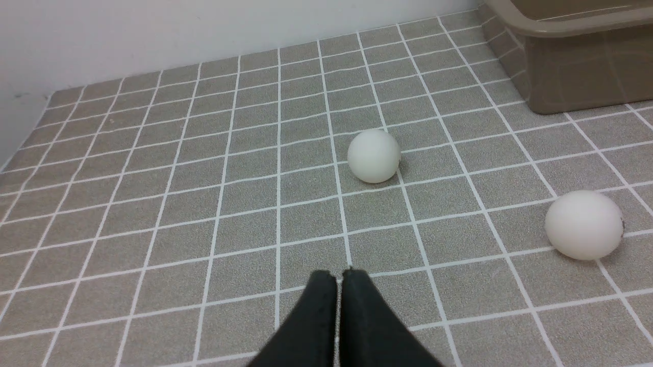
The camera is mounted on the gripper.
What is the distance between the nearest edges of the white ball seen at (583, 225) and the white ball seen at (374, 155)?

10.8 centimetres

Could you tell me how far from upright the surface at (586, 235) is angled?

16 deg

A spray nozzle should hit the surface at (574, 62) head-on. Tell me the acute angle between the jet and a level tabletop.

13 deg

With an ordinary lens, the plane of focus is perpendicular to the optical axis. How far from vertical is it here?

41 deg

